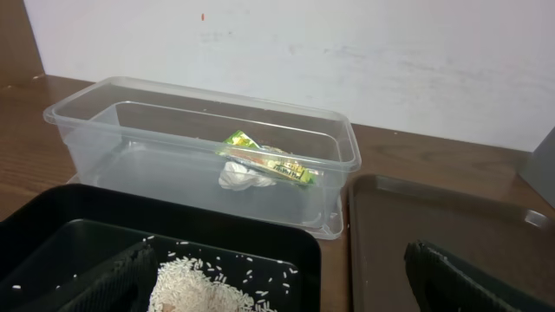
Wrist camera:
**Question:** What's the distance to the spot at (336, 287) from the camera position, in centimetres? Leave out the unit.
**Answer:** 27.1

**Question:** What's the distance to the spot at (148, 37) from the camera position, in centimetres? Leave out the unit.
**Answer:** 54.9

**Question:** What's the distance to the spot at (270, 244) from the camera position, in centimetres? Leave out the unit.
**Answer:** 28.2

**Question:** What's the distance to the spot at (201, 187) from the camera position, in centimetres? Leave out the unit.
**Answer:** 31.1

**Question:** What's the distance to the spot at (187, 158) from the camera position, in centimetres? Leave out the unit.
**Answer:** 28.7

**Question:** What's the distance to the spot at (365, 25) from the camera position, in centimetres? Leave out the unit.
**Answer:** 51.2

